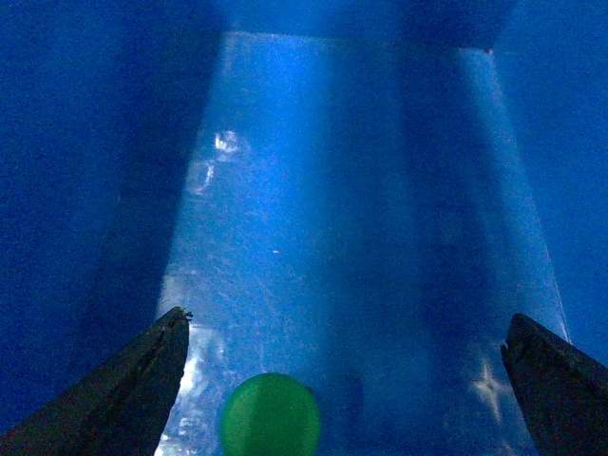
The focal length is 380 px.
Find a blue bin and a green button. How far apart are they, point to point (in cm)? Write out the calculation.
Blue bin: pixel (361, 190), depth ~ 29.7 cm
Green button: pixel (271, 414), depth ~ 13.8 cm
Offset in the image plane ~ 11.4 cm
Depth offset = 29.7 - 13.8 = 15.9 cm
Straight-line distance = sqrt(offset in the image plane**2 + depth offset**2) = sqrt(11.4**2 + 15.9**2) = 19.6 cm
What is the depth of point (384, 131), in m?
0.325
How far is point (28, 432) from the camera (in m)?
0.061
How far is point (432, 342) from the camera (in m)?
0.246
